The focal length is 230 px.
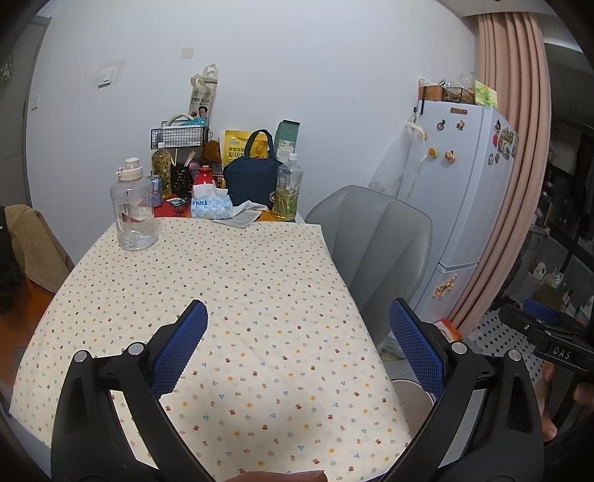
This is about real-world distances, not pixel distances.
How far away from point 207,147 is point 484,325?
7.828 feet

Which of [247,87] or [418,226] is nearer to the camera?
[418,226]

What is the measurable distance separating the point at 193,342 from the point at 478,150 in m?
1.190

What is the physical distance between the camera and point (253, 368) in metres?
0.293

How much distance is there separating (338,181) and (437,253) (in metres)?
0.674

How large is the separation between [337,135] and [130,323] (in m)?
1.178

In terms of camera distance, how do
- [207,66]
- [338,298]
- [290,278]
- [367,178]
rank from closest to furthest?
[338,298] → [290,278] → [207,66] → [367,178]

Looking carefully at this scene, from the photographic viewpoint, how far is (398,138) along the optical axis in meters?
1.164

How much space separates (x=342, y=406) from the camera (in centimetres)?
25.2

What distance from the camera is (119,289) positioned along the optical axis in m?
0.356

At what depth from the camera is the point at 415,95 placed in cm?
105.0

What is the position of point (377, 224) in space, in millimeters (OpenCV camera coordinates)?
(281, -44, 762)

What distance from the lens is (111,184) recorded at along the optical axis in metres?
0.923

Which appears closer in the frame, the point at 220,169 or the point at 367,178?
the point at 220,169

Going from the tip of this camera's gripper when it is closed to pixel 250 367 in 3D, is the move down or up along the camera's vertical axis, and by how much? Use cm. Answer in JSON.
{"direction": "down", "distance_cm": 15.7}

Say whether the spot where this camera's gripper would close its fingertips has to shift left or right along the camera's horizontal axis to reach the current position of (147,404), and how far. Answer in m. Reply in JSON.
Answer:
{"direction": "left", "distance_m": 0.042}

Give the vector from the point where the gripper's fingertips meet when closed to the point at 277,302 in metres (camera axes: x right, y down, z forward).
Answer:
(-0.037, 0.092, 0.300)

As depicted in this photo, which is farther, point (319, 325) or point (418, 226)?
point (418, 226)

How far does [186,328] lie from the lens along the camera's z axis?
86 millimetres

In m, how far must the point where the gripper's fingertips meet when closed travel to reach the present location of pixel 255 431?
0.225

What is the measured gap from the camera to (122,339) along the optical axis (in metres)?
0.265

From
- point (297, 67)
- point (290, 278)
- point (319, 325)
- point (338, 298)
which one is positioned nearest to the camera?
point (319, 325)

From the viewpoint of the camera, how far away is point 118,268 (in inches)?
16.03

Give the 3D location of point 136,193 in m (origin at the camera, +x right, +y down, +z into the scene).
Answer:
(-0.379, -0.105, 0.437)

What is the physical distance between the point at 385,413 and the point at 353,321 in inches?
7.79

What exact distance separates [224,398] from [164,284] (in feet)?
0.894

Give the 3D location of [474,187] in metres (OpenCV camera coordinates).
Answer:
(0.818, -0.230, 0.800)
